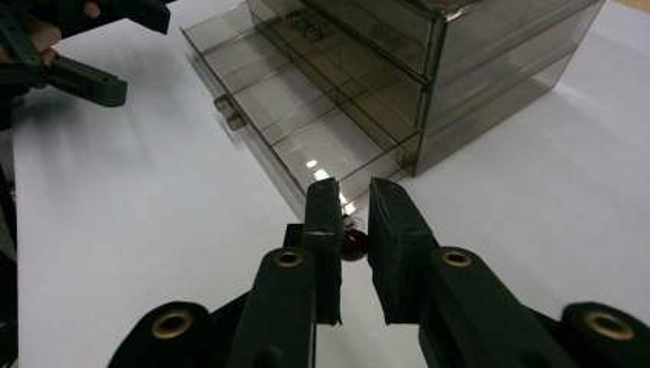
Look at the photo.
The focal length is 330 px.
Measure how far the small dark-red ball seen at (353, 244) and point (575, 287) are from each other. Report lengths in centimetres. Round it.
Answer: I get 14 cm.
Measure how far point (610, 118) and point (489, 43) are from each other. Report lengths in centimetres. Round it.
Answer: I get 14 cm.
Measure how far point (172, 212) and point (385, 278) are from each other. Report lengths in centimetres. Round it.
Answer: I get 18 cm.
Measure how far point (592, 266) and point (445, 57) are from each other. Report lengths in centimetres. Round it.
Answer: I get 13 cm.
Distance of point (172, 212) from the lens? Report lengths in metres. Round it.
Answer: 0.21 m.
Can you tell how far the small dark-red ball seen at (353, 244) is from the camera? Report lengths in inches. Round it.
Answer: Its depth is about 4 in.
